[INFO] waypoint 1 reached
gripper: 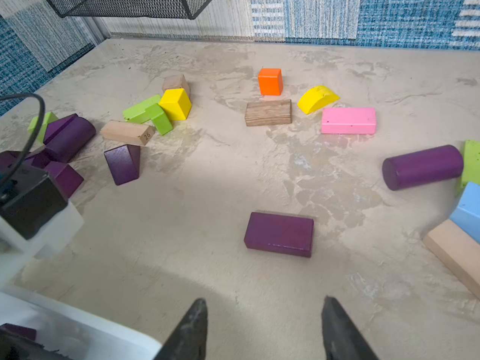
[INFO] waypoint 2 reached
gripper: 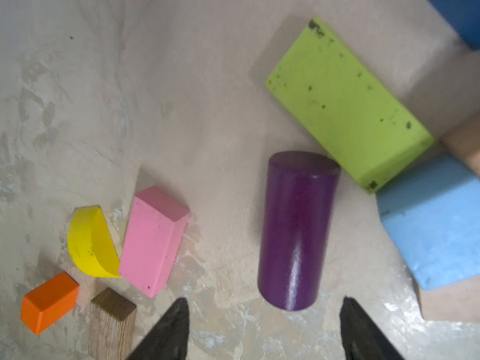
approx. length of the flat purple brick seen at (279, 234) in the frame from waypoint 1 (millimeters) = 60
